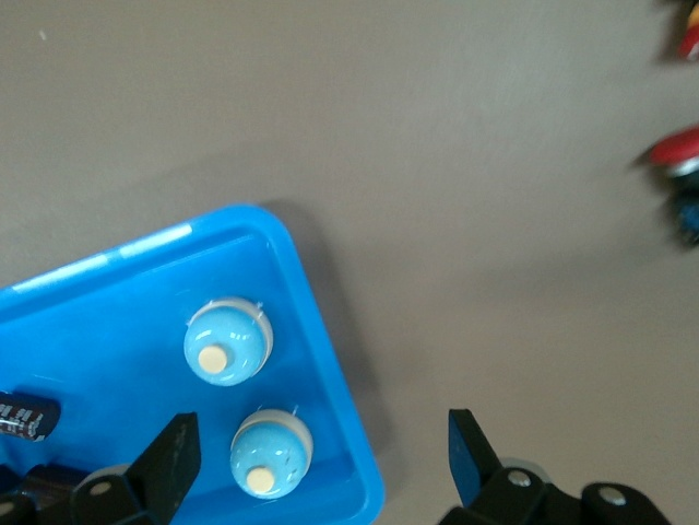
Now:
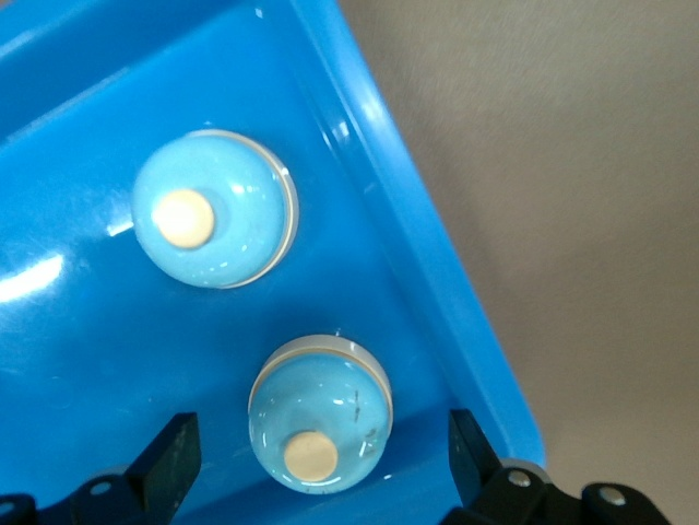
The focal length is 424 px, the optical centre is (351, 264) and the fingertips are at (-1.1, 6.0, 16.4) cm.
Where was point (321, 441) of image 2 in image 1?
[267, 472]
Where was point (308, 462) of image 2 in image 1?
[258, 482]
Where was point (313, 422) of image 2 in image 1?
[263, 462]
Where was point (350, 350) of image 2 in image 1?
[290, 422]
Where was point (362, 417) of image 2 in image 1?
[290, 462]
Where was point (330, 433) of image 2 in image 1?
[272, 469]
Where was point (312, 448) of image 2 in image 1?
[262, 475]
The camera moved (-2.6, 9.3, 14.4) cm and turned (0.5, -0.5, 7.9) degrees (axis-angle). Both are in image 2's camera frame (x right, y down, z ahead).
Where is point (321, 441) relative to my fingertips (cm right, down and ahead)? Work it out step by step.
Same point in image 1: (267, 472)
Lens distortion: small
With the camera's turn undone = (267, 472) rotated by (-0.5, 0.5, -7.9) degrees = (300, 486)
Disparity in y = 486 - 441 = 45 px
Pixels from centre = 486 - 264 = 222 px
Depth = (focal length · move down - pixels from centre · move ahead) / disparity = (424 · 9.3 - 222 · 14.4) / 45 = (3943.2 - 3196.8) / 45 = 746.4 / 45 = 16.6 cm
Right of the camera = (x - centre x) · depth / focal length = (321 - 351) · 16.6 / 424 = -1.2 cm
Down from the camera = (y - centre y) · depth / focal length = (441 - 264) · 16.6 / 424 = 6.9 cm
From the fingertips = (right, down, depth) - fingertips = (-1.2, 6.9, 16.6) - (-1.1, 6.0, 16.4) = (-0.1, 0.9, 0.2) cm
Between the fingers? yes
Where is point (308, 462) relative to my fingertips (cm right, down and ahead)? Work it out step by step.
Same point in image 1: (258, 482)
Lens distortion: small
With the camera's turn undone = (258, 482) rotated by (-0.5, 0.5, -7.9) degrees = (293, 497)
Disparity in y = 497 - 462 = 35 px
Pixels from centre = 497 - 264 = 233 px
Depth = (focal length · move down - pixels from centre · move ahead) / disparity = (424 · 9.3 - 233 · 14.4) / 35 = (3943.2 - 3355.2) / 35 = 588 / 35 = 16.8 cm
Right of the camera = (x - centre x) · depth / focal length = (308 - 351) · 16.8 / 424 = -1.7 cm
Down from the camera = (y - centre y) · depth / focal length = (462 - 264) · 16.8 / 424 = 7.8 cm
From the fingertips = (right, down, depth) - fingertips = (-1.7, 7.8, 16.8) - (-1.1, 6.0, 16.4) = (-0.6, 1.8, 0.4) cm
Between the fingers? no
